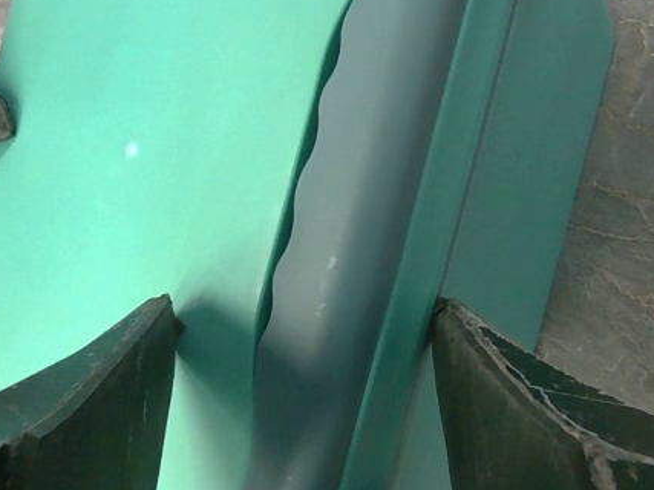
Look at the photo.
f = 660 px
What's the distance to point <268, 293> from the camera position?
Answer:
Looks like 13.9 cm.
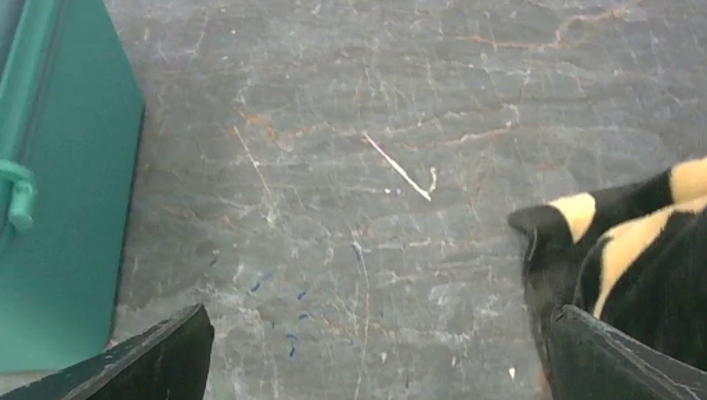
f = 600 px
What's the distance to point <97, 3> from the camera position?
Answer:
Looks like 34.7 cm.
